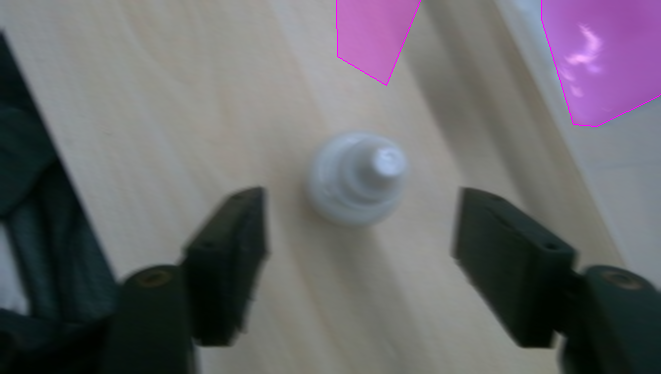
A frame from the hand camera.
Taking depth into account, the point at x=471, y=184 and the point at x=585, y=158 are 6.3 cm apart.
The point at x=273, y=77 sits 15.3 cm from the camera.
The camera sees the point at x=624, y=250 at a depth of 16.8 cm.
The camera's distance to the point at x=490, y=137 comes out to 16.4 cm.
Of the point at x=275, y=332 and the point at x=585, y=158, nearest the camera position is the point at x=275, y=332.
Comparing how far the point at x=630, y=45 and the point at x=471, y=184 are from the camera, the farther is the point at x=471, y=184.
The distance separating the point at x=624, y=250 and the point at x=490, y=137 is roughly 8.9 cm.
